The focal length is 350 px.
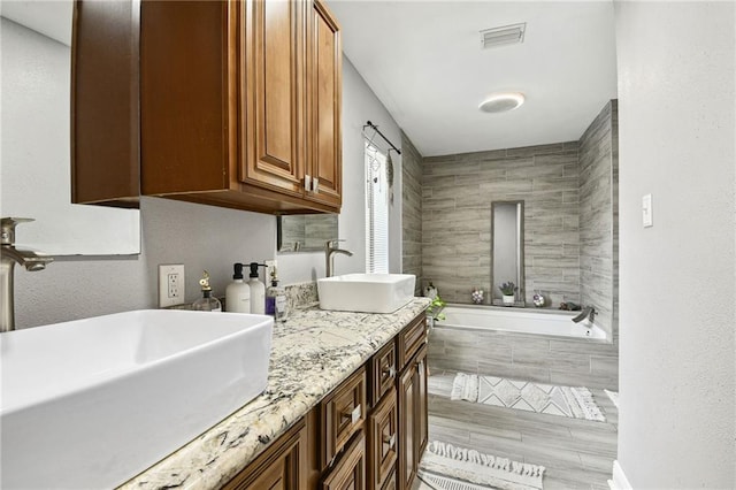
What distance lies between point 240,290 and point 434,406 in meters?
2.06

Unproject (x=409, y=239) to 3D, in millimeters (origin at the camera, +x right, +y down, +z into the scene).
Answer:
(486, -60, 4082)

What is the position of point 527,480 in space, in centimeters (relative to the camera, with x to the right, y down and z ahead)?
(83, 122, 184)

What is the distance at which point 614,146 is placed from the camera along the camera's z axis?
119 inches

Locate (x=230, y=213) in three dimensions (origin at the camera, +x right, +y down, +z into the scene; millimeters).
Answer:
(-510, -117, 1310)

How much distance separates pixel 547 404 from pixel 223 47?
9.95 ft

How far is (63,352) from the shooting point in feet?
2.29

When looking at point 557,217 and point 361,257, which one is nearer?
point 361,257

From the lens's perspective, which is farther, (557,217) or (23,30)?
(557,217)

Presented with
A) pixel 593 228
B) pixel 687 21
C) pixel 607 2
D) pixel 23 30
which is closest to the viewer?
pixel 23 30

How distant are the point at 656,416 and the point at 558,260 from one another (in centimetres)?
319

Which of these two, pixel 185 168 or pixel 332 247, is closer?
pixel 185 168

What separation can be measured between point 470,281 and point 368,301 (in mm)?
3343

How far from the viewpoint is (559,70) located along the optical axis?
8.10ft

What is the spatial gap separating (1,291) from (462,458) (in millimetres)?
2162

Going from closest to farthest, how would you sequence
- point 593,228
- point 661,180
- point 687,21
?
1. point 687,21
2. point 661,180
3. point 593,228

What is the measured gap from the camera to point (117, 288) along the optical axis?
0.91 meters

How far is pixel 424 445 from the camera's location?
1939 mm

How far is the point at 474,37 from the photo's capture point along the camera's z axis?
207 centimetres

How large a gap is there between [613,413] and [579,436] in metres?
0.50

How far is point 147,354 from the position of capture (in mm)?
822

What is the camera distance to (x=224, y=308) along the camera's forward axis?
1.22m

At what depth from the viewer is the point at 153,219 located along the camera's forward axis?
1014mm
